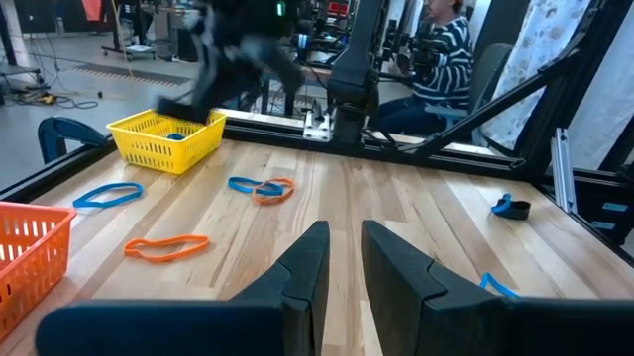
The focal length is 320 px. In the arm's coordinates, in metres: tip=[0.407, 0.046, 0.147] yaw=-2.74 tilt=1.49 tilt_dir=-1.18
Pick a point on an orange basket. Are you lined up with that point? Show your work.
Orange basket: at (34, 225)
Where the gripper would land if lowered vertically: below the picture
Offset right in the picture ≈ -0.231 m
Offset up in the picture ≈ 0.129 m
Picture right, in the arm's axes = (cos(yaw), sin(yaw)) = (cos(-2.74), sin(-2.74)) = (-0.920, -0.391)
Picture up, in the arm's axes = (-sin(yaw), cos(yaw)) = (0.391, -0.920)
Move = offset right × picture right + offset up × picture up = -0.231 × (-0.920, -0.391) + 0.129 × (0.391, -0.920) = (0.263, -0.028) m
New position = tip + move = (0.407, 0.046) + (0.263, -0.028) = (0.670, 0.018) m
Length of the move = √(0.263² + (-0.028)²) = 0.264 m
Lined up (within 0.02 m)? 0.264 ≥ 0.02, so no
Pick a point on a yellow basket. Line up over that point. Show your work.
Yellow basket: at (149, 149)
Where the gripper would land if lowered vertically: below the picture
Offset right in the picture ≈ -0.230 m
Offset up in the picture ≈ 0.319 m
Picture right, in the arm's axes = (cos(yaw), sin(yaw)) = (cos(-2.74), sin(-2.74)) = (-0.920, -0.391)
Picture up, in the arm's axes = (-sin(yaw), cos(yaw)) = (0.391, -0.920)
Move = offset right × picture right + offset up × picture up = -0.230 × (-0.920, -0.391) + 0.319 × (0.391, -0.920) = (0.336, -0.204) m
New position = tip + move = (0.407, 0.046) + (0.336, -0.204) = (0.743, -0.158) m
Length of the move = √(0.336² + (-0.204)²) = 0.393 m
Lined up to begin with (within 0.02 m)? 0.393 ≥ 0.02, so no
